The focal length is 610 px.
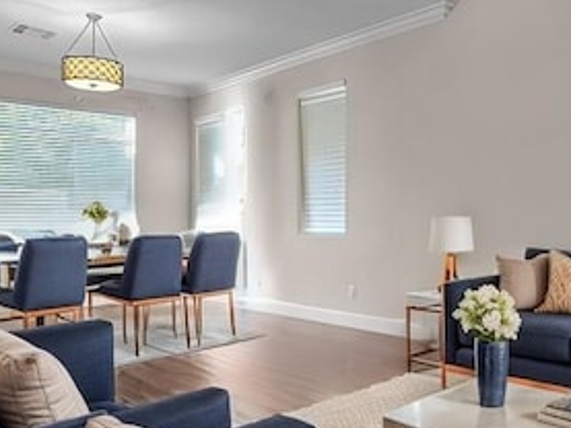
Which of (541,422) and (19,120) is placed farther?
(19,120)

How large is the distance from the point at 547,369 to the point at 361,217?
9.04ft

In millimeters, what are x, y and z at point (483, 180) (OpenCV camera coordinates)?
(1544, -265, 4494)

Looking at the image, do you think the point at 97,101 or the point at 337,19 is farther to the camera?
the point at 97,101

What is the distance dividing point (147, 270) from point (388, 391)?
236 centimetres

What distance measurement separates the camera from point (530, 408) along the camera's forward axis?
7.23ft

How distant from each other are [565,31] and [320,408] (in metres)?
2.97

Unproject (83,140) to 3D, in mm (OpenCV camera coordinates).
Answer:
(-2283, -870, 7737)

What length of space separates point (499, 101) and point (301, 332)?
2713 millimetres

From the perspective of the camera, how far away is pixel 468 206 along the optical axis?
461 cm

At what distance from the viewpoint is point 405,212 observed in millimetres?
5170

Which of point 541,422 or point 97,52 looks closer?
point 541,422

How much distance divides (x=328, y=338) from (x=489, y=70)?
2.62 metres

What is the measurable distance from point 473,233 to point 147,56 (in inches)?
160

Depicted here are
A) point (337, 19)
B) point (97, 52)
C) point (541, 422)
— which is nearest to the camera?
point (541, 422)

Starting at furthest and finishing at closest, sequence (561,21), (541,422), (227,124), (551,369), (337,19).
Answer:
1. (227,124)
2. (337,19)
3. (561,21)
4. (551,369)
5. (541,422)

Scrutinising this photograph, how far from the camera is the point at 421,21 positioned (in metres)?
4.97

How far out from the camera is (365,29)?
5445 millimetres

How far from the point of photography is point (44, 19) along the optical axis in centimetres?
558

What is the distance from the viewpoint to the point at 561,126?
394 centimetres

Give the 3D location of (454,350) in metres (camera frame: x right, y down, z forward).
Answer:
(1.04, 0.84, 3.59)

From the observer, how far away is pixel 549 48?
400 cm

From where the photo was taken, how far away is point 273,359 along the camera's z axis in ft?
15.4
